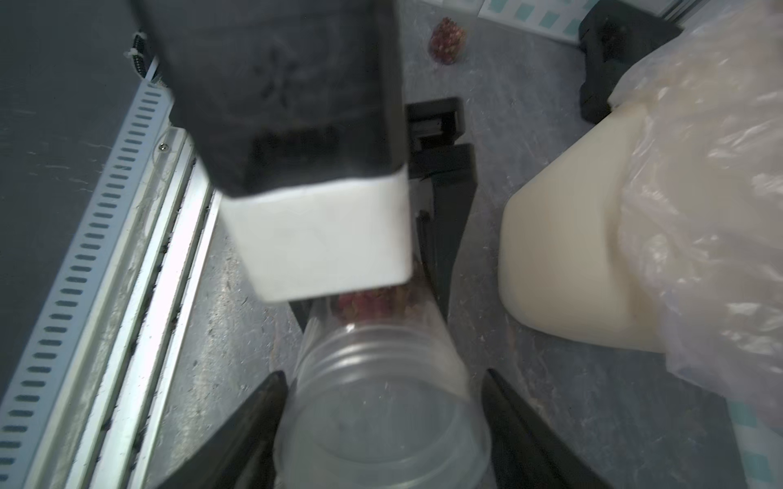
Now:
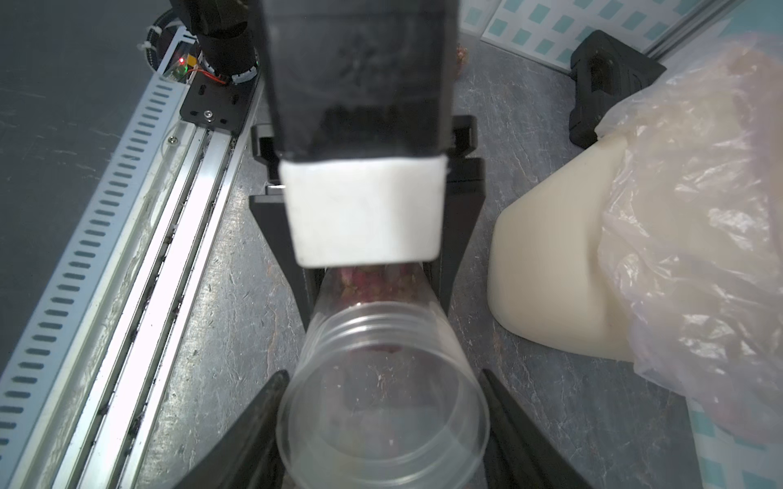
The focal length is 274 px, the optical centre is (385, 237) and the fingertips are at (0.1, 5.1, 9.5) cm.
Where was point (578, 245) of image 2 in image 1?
[595, 228]
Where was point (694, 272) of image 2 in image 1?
[737, 252]
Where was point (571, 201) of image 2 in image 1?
[586, 180]
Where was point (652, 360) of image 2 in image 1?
[688, 357]
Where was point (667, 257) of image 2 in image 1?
[702, 236]
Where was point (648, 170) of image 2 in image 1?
[674, 137]
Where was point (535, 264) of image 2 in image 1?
[548, 252]
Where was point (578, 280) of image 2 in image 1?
[596, 267]
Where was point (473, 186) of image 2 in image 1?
[463, 175]
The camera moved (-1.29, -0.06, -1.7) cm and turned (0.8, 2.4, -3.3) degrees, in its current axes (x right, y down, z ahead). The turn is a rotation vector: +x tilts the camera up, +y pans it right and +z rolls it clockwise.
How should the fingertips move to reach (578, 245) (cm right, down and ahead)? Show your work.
Match in image 1: (595, 228)
Lens distortion: small
With the camera's turn undone = (595, 228) rotated by (-0.8, -2.4, 3.3) degrees = (577, 243)
Parallax in y = 243 - 245 = -2 px, too small to triangulate
Estimated depth ~ 24.2 cm
Right of the camera = (x - centre x) * depth / focal length = (578 - 385) * 24.2 / 274 = 17.0 cm
Down from the camera = (y - centre y) * depth / focal length = (245 - 237) * 24.2 / 274 = 0.7 cm
From the fingertips = (right, down, depth) - fingertips = (17.0, 0.7, 24.2) - (0.1, 5.1, 9.5) = (16.9, -4.4, 14.7) cm
Between the fingers? no
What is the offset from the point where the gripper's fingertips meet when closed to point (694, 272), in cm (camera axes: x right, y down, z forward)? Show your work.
Match in image 1: (737, 252)
Lens distortion: small
With the camera's turn undone = (737, 252) rotated by (-0.8, -2.4, 3.3) degrees = (707, 274)
Parallax in x = 707 - 694 = 13 px
Pixels from centre = 707 - 385 = 322 px
Depth = (focal length * move right - pixels from centre * move ahead) / parallax = (274 * (-1.29) - 322 * (-1.7)) / 13 = (-353.46 - (-547.4)) / 13 = 193.94 / 13 = 14.9 cm
Right of the camera = (x - centre x) * depth / focal length = (694 - 385) * 14.9 / 274 = 16.8 cm
Down from the camera = (y - centre y) * depth / focal length = (272 - 237) * 14.9 / 274 = 1.9 cm
From the fingertips = (right, down, depth) - fingertips = (16.8, 1.9, 14.9) - (0.1, 5.1, 9.5) = (16.7, -3.2, 5.4) cm
Between the fingers? no
